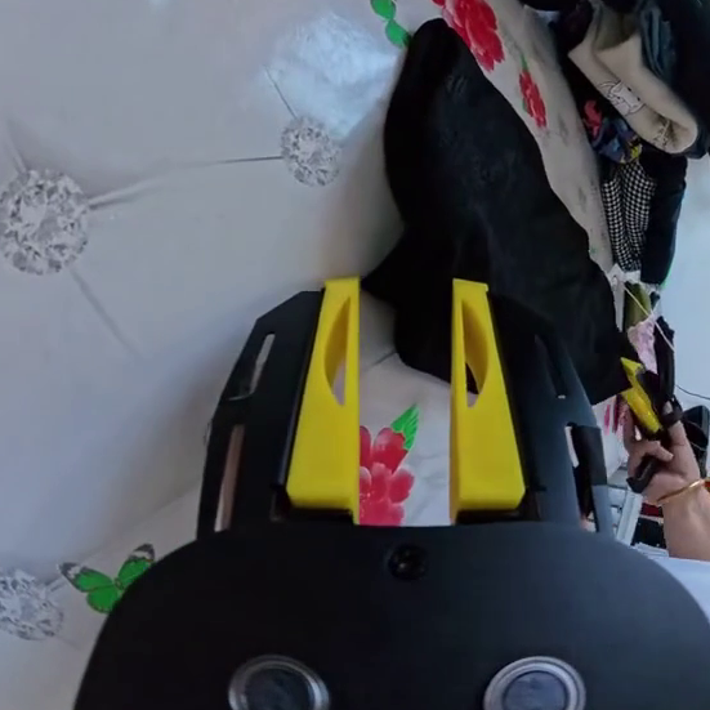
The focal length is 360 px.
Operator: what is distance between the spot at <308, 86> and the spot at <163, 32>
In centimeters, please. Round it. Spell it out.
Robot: nine centimetres
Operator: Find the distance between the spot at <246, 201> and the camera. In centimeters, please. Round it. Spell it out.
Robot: seventeen centimetres
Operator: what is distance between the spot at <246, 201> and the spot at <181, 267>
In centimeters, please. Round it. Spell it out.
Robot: five centimetres
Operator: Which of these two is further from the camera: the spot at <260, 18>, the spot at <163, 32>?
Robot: the spot at <260, 18>
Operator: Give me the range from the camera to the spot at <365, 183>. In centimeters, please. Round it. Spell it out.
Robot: twenty-two centimetres
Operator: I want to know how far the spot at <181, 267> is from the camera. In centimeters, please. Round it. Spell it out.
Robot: fifteen centimetres
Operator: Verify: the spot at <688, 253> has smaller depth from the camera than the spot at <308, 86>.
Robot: no
